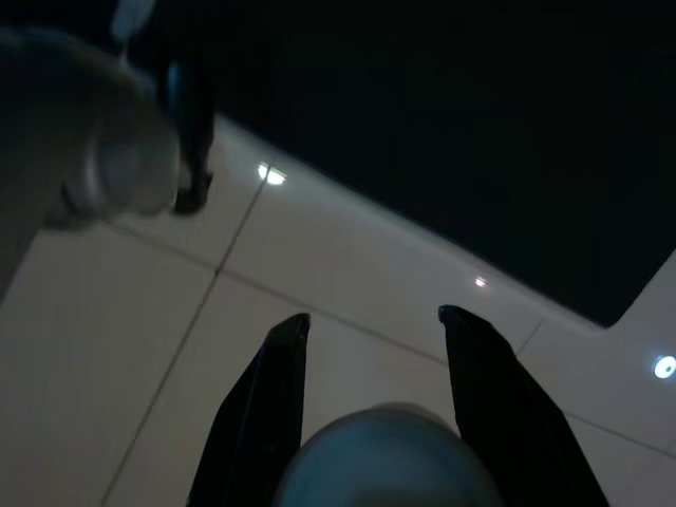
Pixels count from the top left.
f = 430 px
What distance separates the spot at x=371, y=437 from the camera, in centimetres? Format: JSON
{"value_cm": 6.7}

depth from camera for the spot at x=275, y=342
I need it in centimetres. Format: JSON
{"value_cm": 8.7}

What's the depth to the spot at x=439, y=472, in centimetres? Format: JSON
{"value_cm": 6.3}

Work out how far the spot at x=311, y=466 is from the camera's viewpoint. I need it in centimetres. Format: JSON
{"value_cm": 6.5}

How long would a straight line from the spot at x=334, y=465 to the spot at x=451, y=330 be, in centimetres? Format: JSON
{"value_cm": 4.8}

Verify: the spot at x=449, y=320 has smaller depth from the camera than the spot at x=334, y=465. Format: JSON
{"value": false}

